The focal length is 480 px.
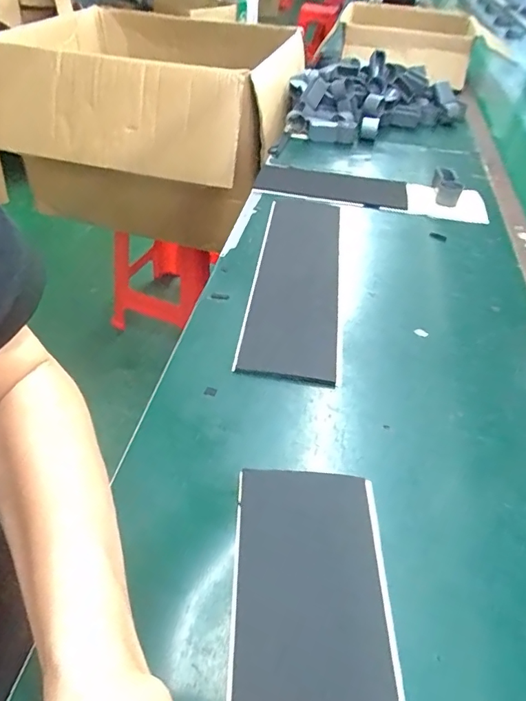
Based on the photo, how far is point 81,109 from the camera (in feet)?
3.553

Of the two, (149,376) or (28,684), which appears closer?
(28,684)

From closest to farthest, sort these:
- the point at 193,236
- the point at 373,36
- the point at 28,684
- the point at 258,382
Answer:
the point at 28,684, the point at 258,382, the point at 193,236, the point at 373,36

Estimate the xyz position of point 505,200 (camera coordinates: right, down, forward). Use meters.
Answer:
(0.460, -0.285, 0.918)

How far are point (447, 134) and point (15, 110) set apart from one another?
3.320 feet

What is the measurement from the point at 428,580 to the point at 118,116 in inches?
42.95

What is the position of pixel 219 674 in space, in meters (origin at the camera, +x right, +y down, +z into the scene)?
(-0.027, 0.202, 0.302)

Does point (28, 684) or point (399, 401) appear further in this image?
point (399, 401)

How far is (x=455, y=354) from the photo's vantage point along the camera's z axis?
54.7 centimetres

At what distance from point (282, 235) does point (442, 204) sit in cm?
30.2

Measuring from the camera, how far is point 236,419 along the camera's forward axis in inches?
17.86

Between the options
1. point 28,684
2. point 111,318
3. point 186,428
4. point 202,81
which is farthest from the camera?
point 111,318

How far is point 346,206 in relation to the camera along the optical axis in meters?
0.799

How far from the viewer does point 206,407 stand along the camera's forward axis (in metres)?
0.461

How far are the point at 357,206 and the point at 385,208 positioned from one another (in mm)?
46

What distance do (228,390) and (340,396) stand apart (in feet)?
0.365

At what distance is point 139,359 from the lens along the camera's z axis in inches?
67.34

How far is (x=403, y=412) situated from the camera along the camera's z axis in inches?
18.58

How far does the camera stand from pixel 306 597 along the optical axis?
0.335 meters

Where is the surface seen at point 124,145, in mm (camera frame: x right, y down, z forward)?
(-309, -458, 1083)

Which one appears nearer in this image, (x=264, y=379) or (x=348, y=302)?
(x=264, y=379)

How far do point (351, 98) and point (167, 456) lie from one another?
1022 millimetres

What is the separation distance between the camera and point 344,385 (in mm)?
496
